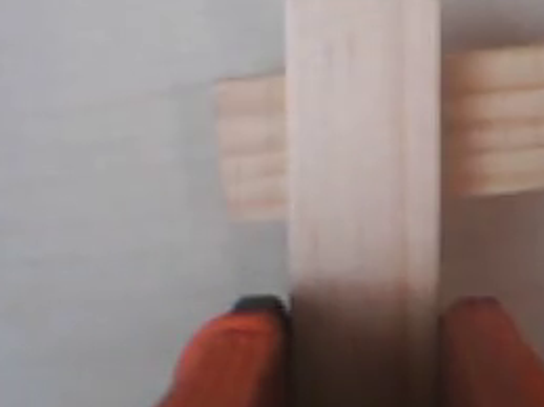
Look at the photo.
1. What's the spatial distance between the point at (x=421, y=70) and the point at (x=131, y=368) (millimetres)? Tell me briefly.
Straight-line distance, the point at (x=421, y=70) to the point at (x=131, y=368): 60mm.
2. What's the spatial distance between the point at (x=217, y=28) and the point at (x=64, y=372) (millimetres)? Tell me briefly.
Straight-line distance, the point at (x=217, y=28) to the point at (x=64, y=372): 50mm.
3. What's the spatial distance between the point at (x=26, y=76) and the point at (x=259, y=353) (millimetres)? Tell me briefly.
Straight-line distance, the point at (x=26, y=76) to the point at (x=259, y=353): 58mm.
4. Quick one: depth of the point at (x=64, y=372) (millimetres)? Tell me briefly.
From where the picture was taken, the point at (x=64, y=372) is about 142mm away.
